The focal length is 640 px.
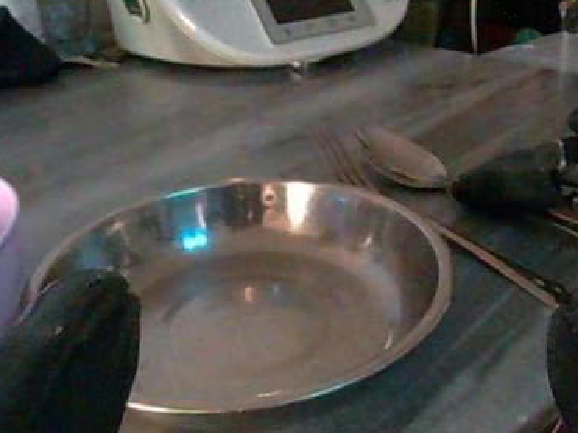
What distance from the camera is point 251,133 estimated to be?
464 millimetres

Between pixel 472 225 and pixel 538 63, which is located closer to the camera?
pixel 472 225

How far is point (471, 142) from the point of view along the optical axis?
426 millimetres

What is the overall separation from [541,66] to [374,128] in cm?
27.5

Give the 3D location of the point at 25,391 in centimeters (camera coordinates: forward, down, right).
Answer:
(6.5, 1.9, -2.8)

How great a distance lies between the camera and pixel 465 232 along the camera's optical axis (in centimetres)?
31.3

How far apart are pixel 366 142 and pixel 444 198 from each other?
76 millimetres

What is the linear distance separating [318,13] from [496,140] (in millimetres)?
248

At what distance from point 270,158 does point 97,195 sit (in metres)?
0.112

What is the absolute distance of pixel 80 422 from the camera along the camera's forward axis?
75mm

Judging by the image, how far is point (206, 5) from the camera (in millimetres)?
553

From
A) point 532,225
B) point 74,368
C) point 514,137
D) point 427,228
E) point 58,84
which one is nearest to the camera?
point 74,368

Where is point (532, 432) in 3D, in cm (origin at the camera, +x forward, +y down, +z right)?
(20.4, 7.3, 8.2)

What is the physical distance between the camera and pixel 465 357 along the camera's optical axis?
231 millimetres

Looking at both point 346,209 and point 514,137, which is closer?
point 346,209

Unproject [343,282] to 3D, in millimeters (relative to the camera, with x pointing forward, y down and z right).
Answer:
(271, 29, 24)

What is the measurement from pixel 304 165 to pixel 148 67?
31.3cm

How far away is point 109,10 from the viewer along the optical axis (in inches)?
25.46

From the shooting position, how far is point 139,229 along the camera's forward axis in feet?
0.925

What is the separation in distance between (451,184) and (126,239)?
18.6 centimetres

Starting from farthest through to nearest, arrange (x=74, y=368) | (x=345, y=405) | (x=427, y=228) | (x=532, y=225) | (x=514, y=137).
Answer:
(x=514, y=137), (x=532, y=225), (x=427, y=228), (x=345, y=405), (x=74, y=368)

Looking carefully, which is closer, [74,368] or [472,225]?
[74,368]

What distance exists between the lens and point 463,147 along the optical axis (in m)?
0.418
